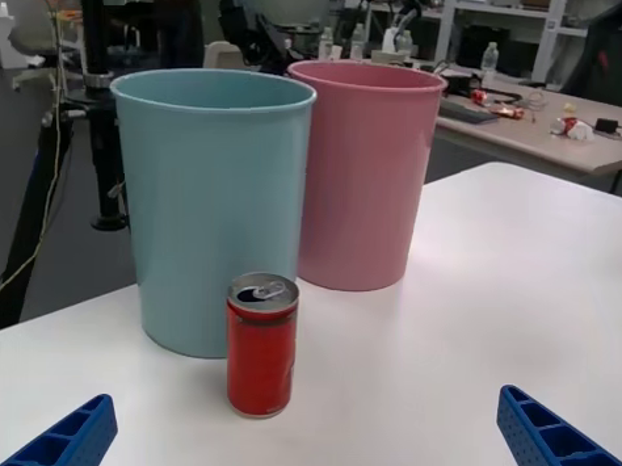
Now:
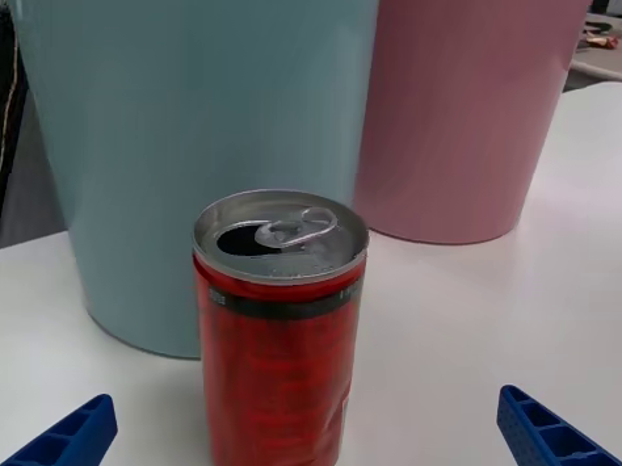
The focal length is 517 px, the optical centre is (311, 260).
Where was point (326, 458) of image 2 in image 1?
[284, 396]
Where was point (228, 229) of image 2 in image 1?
[242, 290]
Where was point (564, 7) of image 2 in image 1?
[409, 160]
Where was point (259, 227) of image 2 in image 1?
[254, 290]
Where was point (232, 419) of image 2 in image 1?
[242, 374]
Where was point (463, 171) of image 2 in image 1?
[362, 246]
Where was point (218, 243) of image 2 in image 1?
[237, 297]
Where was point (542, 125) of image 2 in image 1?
[408, 218]
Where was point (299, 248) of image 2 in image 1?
[271, 298]
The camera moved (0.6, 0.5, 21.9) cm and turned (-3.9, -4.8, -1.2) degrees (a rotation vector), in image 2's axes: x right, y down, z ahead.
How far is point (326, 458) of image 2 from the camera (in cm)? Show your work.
Match in image 1: (284, 396)
Lens distortion: small
Without the rotation = (284, 396) rotated by (3.9, 4.8, 1.2) degrees = (325, 359)
Shift in y = 359 - 458 = -99 px
Pixels from centre = 359 - 260 = 99 px
Depth = (focal length * move down - pixels from centre * move ahead) / shift = (517 * 0.5 - 99 * 21.9) / (-99) = (258.5 - 2168.1) / (-99) = -1909.6 / (-99) = 19.3 cm
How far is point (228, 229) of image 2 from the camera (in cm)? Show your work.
Match in image 1: (242, 290)
Lens distortion: small
Without the rotation = (242, 290) rotated by (3.9, 4.8, 1.2) degrees = (286, 254)
Shift in x = 286 - 228 = 58 px
Pixels from centre = 286 - 311 = -25 px
Depth = (focal length * move right - pixels from centre * move ahead) / shift = (517 * 0.6 - (-25) * 21.9) / 58 = (310.2 - (-547.5)) / 58 = 857.7 / 58 = 14.8 cm
